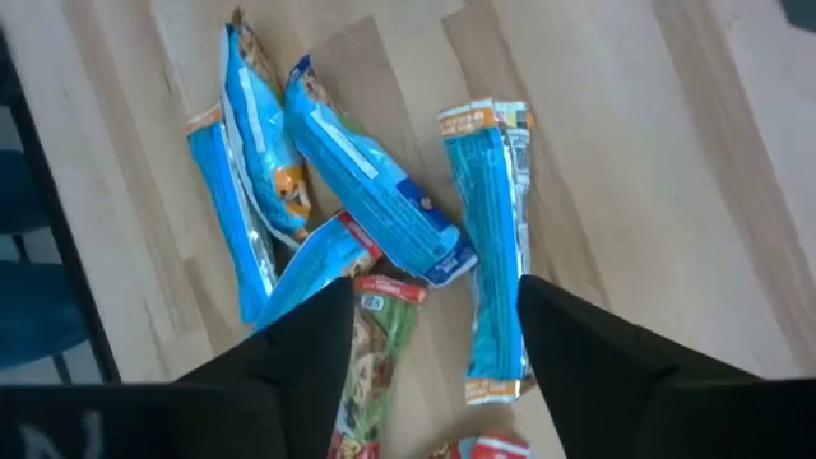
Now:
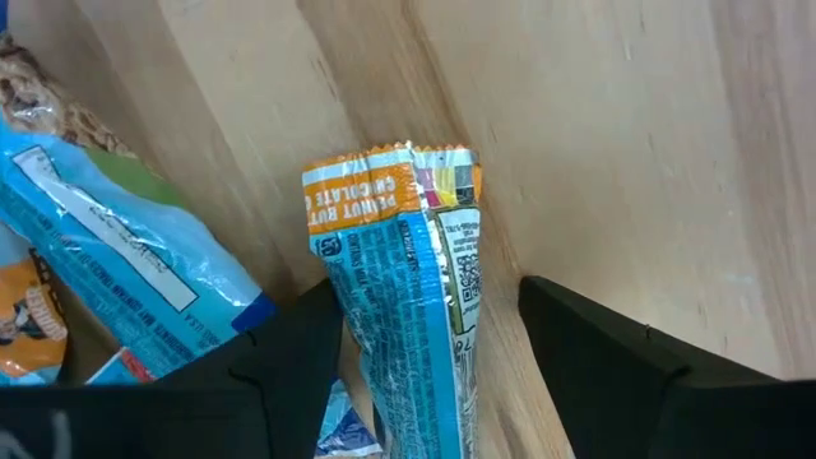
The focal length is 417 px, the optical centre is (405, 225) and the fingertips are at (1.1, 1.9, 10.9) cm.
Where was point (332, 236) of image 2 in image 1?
[451, 138]
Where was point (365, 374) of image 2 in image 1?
[462, 214]
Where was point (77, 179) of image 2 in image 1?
[331, 121]
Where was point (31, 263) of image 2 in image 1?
[301, 168]
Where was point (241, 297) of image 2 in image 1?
[400, 174]
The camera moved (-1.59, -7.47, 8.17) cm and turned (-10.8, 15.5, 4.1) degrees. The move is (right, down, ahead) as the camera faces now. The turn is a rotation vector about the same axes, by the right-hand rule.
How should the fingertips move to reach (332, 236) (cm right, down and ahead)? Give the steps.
Same point in image 1: (451, 138)
Lens distortion: small
Corrected for the turn = (451, 138) rotated by (10.8, -15.5, -4.1) degrees = (327, 51)
Disparity in y = 51 − 236 = -185 px
Pixels from centre = 51 − 225 = -174 px
Depth = (focal length × move down − pixels from centre × move ahead) ÷ disparity = (417 × (-7.47) − (-174) × 8.17) ÷ (-185) = (-3114.99 − (-1421.58)) ÷ (-185) = -1693.41 ÷ (-185) = 9.2 cm
Right of the camera = (x − centre x) × depth ÷ focal length = (332 − 405) × 9.2 ÷ 417 = -1.6 cm
Down from the camera = (y − centre y) × depth ÷ focal length = (236 − 225) × 9.2 ÷ 417 = 0.2 cm
From the fingertips = (right, down, depth) − fingertips = (-1.6, 0.2, 9.2) − (1.1, 1.9, 10.9) = (-2.7, -1.7, -1.7) cm
Between the fingers? no
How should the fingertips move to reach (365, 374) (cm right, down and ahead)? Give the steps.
Same point in image 1: (462, 214)
Lens distortion: small
Corrected for the turn = (462, 214) rotated by (10.8, -15.5, -4.1) degrees = (344, 133)
Disparity in y = 133 − 374 = -241 px
Pixels from centre = 133 − 225 = -92 px
Depth = (focal length × move down − pixels from centre × move ahead) ÷ disparity = (417 × (-7.47) − (-92) × 8.17) ÷ (-241) = (-3114.99 − (-751.64)) ÷ (-241) = -2363.35 ÷ (-241) = 9.8 cm
Right of the camera = (x − centre x) × depth ÷ focal length = (365 − 405) × 9.8 ÷ 417 = -0.9 cm
Down from the camera = (y − centre y) × depth ÷ focal length = (374 − 225) × 9.8 ÷ 417 = 3.5 cm
From the fingertips = (right, down, depth) − fingertips = (-0.9, 3.5, 9.8) − (1.1, 1.9, 10.9) = (-2.0, 1.6, -1.1) cm
Between the fingers? maybe
